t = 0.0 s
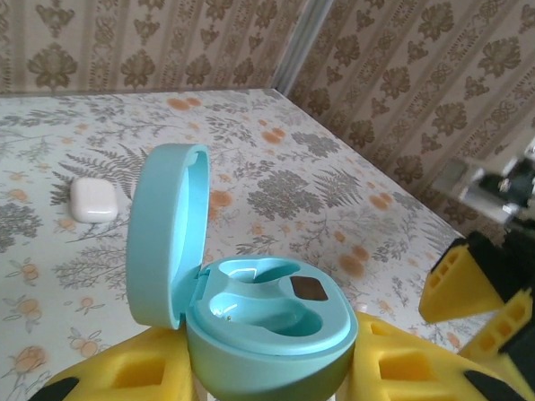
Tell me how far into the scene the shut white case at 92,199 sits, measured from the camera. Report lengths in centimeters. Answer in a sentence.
It's roughly 35.8 cm from the lens.
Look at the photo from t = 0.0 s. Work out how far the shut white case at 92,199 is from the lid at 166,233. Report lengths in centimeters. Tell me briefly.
About 34.1 cm, straight-line.
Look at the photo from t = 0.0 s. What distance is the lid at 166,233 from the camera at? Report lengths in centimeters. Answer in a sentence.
Its depth is about 5.9 cm.
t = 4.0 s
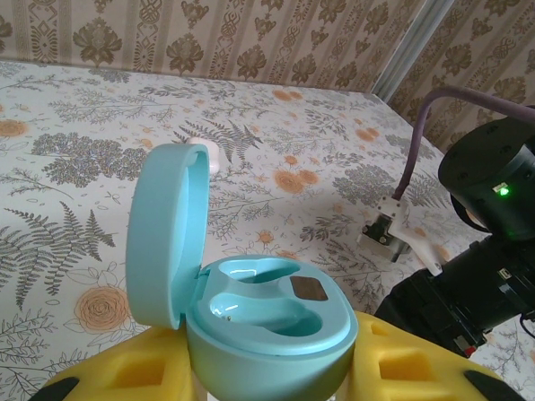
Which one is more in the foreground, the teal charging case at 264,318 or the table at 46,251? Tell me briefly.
The teal charging case.
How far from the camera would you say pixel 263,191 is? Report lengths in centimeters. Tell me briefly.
Roughly 45.5 cm.
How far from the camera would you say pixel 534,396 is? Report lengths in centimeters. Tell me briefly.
Roughly 37.5 cm from the viewpoint.
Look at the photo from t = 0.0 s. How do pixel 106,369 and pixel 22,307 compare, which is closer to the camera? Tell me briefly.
Closer: pixel 106,369
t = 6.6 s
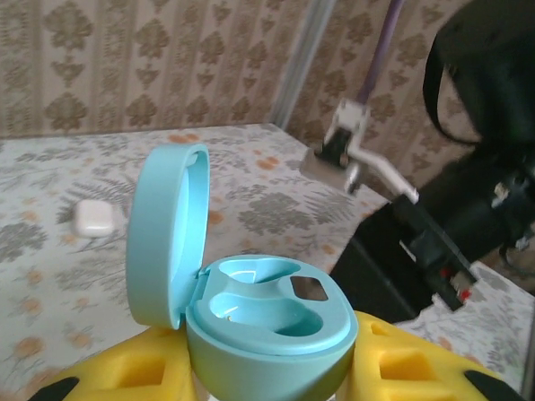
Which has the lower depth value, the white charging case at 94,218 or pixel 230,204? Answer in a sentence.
The white charging case at 94,218 is closer to the camera.
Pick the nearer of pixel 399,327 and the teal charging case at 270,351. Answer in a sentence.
The teal charging case at 270,351 is nearer.
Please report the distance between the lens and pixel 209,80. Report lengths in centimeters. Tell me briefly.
77.1 cm from the camera.
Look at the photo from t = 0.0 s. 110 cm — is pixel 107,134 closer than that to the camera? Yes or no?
yes
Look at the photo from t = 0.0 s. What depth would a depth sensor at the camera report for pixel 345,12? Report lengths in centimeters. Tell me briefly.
Around 80.9 cm.
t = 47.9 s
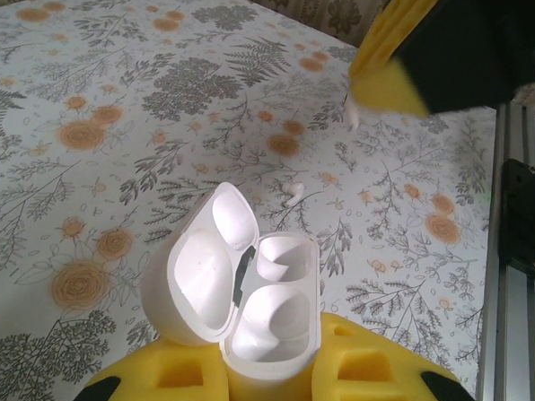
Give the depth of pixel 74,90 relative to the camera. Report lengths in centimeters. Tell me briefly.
Looks like 40.5 cm.
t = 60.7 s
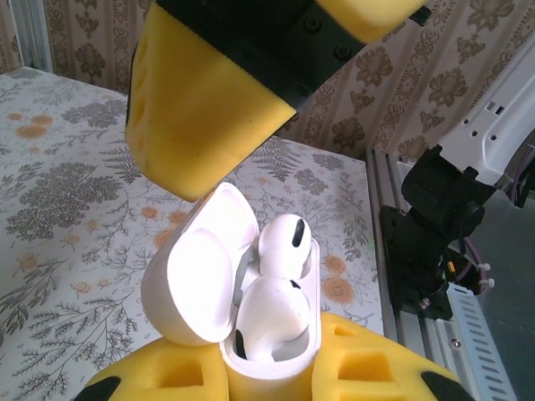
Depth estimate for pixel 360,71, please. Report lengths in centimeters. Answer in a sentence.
The camera is 65.5 cm from pixel 360,71.
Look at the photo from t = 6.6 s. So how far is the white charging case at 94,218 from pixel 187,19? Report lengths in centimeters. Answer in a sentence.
It comes to 43.7 cm.
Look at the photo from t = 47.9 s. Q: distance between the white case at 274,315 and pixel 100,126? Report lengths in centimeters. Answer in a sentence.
That's roughly 36.1 cm.
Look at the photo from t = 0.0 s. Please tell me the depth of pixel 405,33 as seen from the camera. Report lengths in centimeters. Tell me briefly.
74.2 cm, roughly.
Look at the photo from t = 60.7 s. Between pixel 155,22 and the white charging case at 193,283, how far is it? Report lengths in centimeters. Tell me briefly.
7.0 cm or so.
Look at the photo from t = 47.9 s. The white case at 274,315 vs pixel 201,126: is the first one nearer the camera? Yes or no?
yes
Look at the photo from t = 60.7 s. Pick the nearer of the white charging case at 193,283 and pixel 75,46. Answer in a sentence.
It looks like the white charging case at 193,283 is nearer.
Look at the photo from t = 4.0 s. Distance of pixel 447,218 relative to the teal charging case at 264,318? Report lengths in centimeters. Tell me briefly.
approx 58.6 cm
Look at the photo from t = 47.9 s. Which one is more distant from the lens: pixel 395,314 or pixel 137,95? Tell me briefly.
Pixel 137,95.
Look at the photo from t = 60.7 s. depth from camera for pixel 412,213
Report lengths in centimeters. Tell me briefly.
Maybe 44.6 cm.
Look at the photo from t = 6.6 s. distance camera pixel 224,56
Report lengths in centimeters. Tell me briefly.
Around 76.4 cm.
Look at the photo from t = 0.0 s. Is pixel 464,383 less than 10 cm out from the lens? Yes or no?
yes
